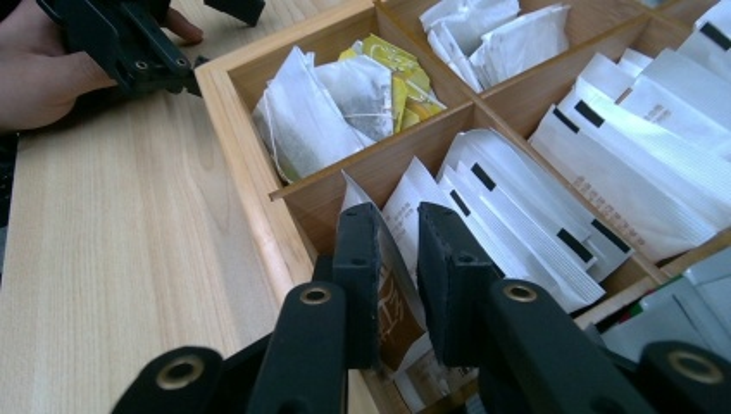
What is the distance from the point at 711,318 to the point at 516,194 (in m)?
0.049

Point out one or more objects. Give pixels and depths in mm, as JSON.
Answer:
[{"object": "upright sachet", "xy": [397, 299], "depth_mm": 96}]

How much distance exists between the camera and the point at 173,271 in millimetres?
190

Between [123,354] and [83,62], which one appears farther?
[83,62]

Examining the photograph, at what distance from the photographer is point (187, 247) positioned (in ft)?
0.642

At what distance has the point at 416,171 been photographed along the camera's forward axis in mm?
124

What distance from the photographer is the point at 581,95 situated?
116 millimetres

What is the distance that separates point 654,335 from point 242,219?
0.580ft

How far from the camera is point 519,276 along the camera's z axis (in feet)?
0.323

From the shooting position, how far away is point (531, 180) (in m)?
0.104

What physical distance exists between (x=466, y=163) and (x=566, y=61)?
0.049m

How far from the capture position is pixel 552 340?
0.181ft

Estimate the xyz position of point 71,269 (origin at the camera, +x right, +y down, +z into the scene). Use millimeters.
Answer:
(-158, 34, 201)

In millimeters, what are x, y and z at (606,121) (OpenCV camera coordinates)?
(69, -24, 107)

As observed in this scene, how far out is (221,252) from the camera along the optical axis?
0.191 metres

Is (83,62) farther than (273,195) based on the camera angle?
Yes

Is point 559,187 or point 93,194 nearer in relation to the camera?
point 559,187

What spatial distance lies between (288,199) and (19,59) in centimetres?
22.3
